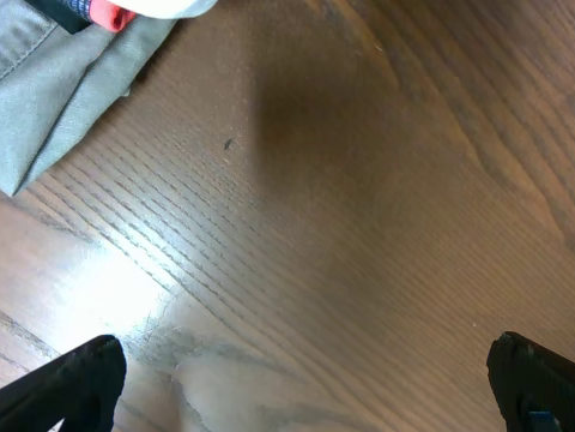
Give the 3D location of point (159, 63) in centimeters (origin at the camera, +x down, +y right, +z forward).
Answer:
(-8.4, -7.0, 21.6)

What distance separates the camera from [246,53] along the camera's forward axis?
0.22 metres

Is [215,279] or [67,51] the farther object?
[215,279]

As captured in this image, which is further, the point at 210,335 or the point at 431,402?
the point at 431,402

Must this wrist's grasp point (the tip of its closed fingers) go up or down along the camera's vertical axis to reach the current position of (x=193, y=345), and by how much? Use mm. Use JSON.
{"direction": "down", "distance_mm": 46}

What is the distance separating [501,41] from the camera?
0.764 feet

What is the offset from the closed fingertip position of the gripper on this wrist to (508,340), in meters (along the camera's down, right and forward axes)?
(-0.005, 0.046, -0.009)

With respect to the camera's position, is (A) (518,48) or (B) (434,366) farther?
(B) (434,366)

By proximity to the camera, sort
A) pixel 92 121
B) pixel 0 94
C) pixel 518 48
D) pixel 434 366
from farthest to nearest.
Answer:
1. pixel 434 366
2. pixel 518 48
3. pixel 92 121
4. pixel 0 94

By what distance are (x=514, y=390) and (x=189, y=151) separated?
19.3cm

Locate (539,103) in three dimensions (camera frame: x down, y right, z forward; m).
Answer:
(-0.073, 0.164, 0.242)

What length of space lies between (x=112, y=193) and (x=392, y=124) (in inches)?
6.66

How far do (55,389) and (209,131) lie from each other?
0.17 m

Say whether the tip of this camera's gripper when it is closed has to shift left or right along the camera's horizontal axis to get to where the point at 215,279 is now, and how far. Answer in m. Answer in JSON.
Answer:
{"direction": "left", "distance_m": 0.048}

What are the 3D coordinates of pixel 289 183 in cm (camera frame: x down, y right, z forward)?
(-2.0, 0.1, 23.4)

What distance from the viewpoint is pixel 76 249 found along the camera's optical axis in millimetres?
229

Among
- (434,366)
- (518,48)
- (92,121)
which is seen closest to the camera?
(92,121)

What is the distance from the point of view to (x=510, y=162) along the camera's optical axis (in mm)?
247

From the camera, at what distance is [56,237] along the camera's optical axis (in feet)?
0.74

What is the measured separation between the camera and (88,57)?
0.17 meters

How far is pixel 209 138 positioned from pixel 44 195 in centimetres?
9.6

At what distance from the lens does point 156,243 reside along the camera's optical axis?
0.763ft

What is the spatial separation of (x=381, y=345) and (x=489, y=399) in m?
0.10

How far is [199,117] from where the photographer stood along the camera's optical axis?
22.3 centimetres

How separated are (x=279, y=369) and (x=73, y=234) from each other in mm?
149

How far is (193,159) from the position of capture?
0.23m

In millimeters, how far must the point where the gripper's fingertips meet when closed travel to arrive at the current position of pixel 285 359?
169
